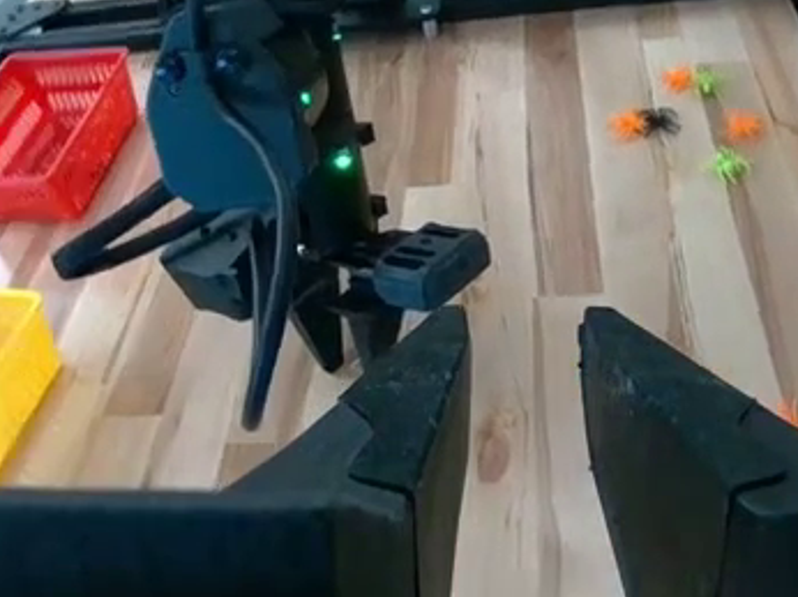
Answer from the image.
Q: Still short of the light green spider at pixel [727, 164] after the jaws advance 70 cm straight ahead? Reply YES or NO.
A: NO
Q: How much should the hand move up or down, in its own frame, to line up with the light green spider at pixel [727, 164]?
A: 8.7 cm down
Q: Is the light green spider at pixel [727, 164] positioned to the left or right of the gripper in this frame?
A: right
